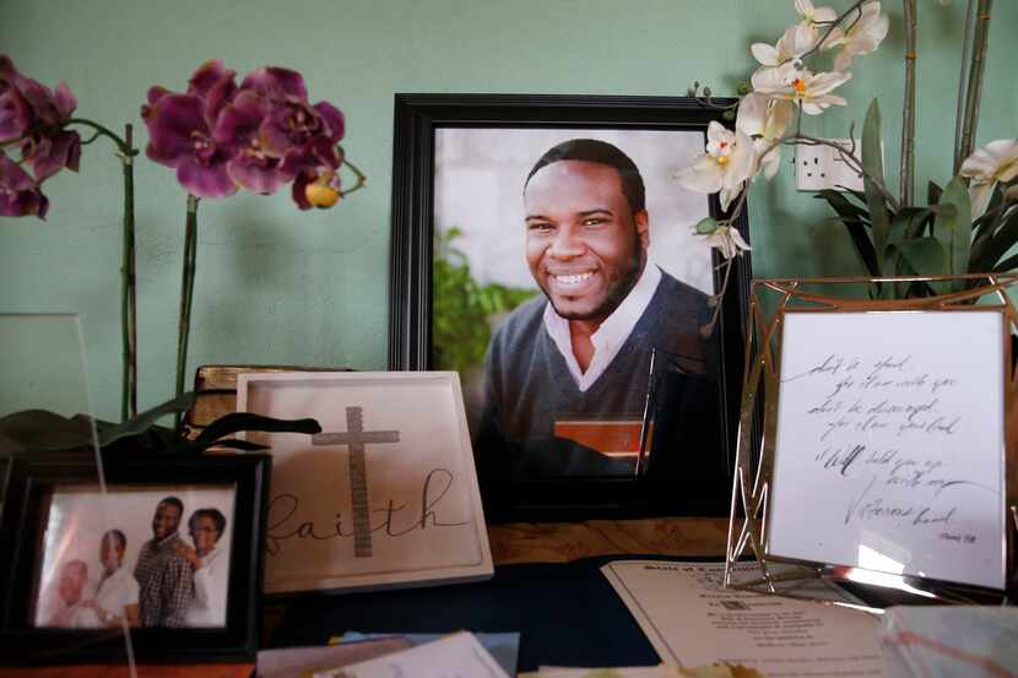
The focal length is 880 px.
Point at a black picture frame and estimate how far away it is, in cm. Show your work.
Location: (415, 299)
Edges: (444, 93), (676, 513)
Size in pixels = √((676 − 444)² + (513 − 93)²) = 480 px
True size ≈ 48.4 cm
Depth = focal length × true size ÷ size in pixels = 880 × 48.4 ÷ 480 = 88.7 cm
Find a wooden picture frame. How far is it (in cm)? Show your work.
Location: (661, 415)
Edges: (477, 95), (680, 514)
Size in pixels = √((680 − 477)² + (514 − 95)²) = 466 px
True size ≈ 47.1 cm
Depth = focal length × true size ÷ size in pixels = 880 × 47.1 ÷ 466 = 88.9 cm
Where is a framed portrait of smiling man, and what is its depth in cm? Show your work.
Location: (569, 297)
Edges: (488, 95), (658, 510)
Size in pixels = √((658 − 488)² + (510 − 95)²) = 448 px
True size ≈ 45.5 cm
Depth = focal length × true size ÷ size in pixels = 880 × 45.5 ÷ 448 = 89.4 cm
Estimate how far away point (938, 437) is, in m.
0.650
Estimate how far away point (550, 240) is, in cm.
89.1
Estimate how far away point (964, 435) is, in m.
0.643
